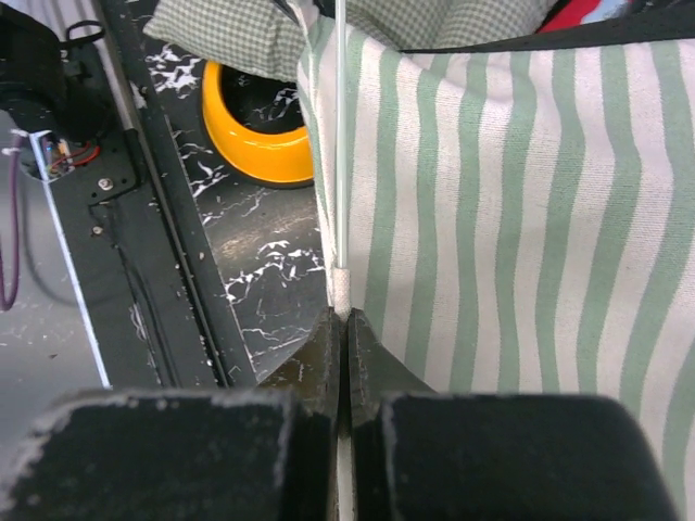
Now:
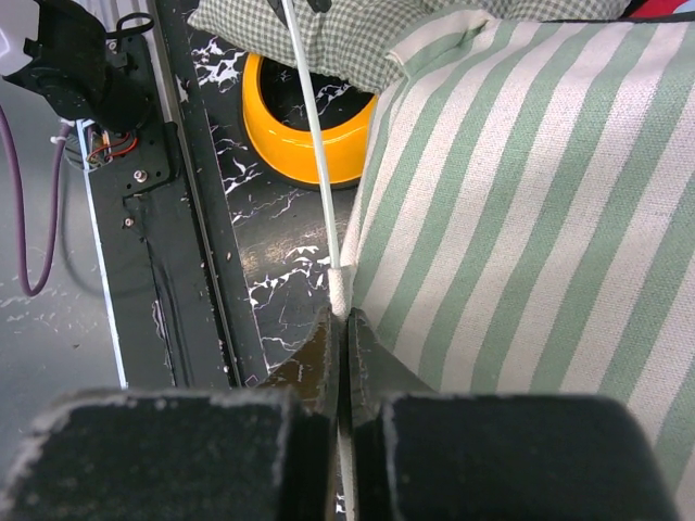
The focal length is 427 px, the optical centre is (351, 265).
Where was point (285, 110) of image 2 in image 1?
[245, 113]
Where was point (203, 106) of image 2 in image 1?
[163, 113]
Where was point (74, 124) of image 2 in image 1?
[27, 135]
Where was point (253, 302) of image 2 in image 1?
[230, 297]
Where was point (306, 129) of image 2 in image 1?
[268, 132]
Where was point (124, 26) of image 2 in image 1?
[73, 34]
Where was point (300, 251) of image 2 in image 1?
[271, 246]
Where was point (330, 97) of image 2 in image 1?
[288, 100]
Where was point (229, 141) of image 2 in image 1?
[193, 146]
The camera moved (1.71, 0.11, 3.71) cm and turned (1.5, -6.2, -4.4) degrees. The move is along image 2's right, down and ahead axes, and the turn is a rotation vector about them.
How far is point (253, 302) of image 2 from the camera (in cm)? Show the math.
In image 1: (230, 297)
Lens distortion: small
Without the rotation = (230, 297) rotated by (-1.5, 6.2, 4.4) degrees = (276, 300)
Disparity in x = 276 - 253 = 23 px
Pixels from centre = 276 - 351 = -75 px
Depth = (focal length * move right - pixels from centre * move ahead) / disparity = (427 * 1.71 - (-75) * 3.71) / 23 = (730.17 - (-278.25)) / 23 = 1008.42 / 23 = 43.8 cm
